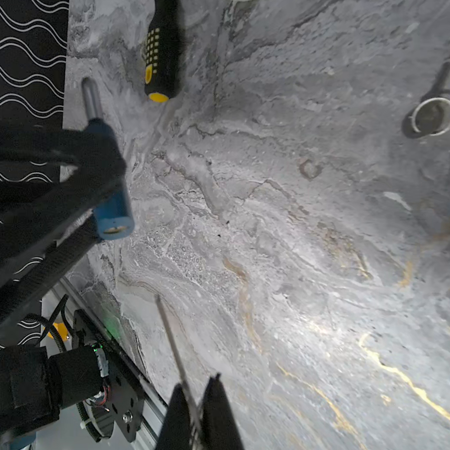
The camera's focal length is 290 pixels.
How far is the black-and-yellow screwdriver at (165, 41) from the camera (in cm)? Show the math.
Actual size ≈ 3.1 cm
Opposite edges: (145, 41), (180, 41)
Size in the image = 180 - 145 = 35 px
Depth = focal length · actual size / size in the image = 290 · 3.1 / 35 = 25.7 cm
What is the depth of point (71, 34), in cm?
45.9
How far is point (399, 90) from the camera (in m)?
0.146
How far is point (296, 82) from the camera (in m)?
0.187
